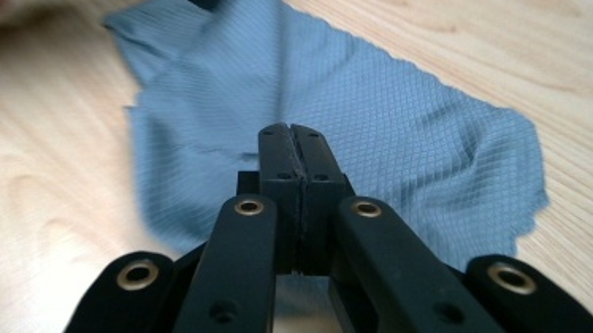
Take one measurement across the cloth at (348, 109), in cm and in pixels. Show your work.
Actual size ≈ 19.2 cm
Edge pixels: (139, 97), (528, 121)
Size in the image = √((528 − 139)² + (121 − 97)²) = 390 px
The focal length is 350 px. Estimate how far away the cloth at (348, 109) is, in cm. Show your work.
Distance = focal length × actual size / size in the image = 350 × 19.2 / 390 = 17.2 cm
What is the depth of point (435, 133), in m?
0.163
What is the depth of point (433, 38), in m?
0.195
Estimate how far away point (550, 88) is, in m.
0.175
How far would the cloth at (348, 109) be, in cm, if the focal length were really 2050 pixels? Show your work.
Distance = focal length × actual size / size in the image = 2050 × 19.2 / 390 = 100.9 cm
